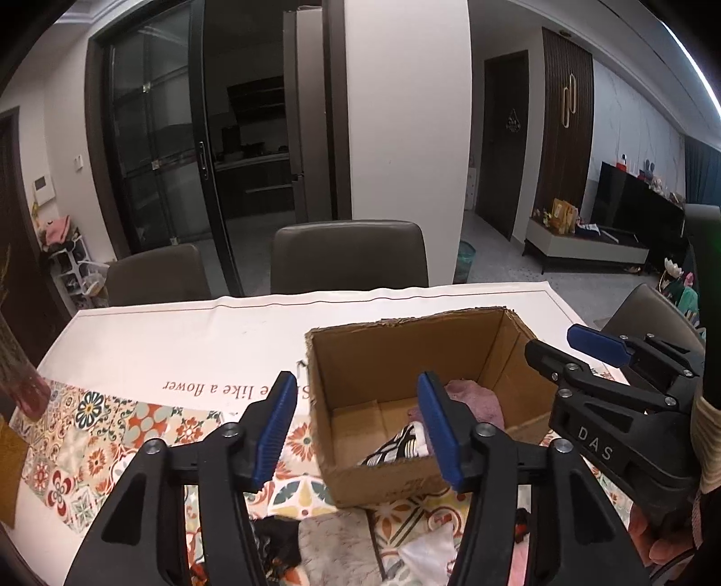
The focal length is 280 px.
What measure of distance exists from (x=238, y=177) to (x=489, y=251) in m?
2.902

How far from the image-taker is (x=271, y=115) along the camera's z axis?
8.902 feet

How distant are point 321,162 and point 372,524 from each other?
146.2 cm

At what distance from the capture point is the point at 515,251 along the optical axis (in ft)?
7.830

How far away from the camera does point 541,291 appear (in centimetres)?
58.2

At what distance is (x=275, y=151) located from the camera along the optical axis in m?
2.896

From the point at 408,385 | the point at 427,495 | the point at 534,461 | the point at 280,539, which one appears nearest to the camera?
the point at 534,461

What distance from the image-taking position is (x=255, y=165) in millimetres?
2792

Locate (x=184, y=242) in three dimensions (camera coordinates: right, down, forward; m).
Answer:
(-1.075, -0.403, 1.458)

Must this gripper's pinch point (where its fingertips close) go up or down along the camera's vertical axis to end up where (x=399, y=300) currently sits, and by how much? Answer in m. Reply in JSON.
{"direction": "up", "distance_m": 0.047}

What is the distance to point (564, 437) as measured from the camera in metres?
0.085

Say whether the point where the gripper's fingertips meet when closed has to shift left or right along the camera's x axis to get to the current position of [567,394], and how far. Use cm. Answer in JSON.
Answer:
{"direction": "right", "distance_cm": 9.3}

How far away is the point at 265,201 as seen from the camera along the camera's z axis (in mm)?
3044

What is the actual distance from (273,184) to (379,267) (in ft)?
9.385

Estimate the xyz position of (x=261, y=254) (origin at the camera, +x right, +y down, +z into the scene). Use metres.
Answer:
(-0.863, -0.470, 2.357)

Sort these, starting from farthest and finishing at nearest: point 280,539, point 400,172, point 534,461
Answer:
point 400,172, point 280,539, point 534,461

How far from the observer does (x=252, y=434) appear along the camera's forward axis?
0.264 feet

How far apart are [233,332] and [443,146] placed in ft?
3.995

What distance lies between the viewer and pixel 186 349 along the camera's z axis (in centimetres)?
46.0

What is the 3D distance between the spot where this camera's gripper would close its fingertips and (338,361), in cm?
17.4

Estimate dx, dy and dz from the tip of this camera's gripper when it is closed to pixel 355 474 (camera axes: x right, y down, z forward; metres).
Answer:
(-0.001, 0.081, 0.036)

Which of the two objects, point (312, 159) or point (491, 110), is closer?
point (312, 159)

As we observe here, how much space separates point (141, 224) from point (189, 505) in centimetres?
179.0

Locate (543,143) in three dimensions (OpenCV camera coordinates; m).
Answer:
(1.625, -1.430, 1.699)

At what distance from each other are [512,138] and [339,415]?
3.126 m

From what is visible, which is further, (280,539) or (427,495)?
(427,495)

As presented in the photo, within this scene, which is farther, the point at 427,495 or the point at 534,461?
the point at 427,495
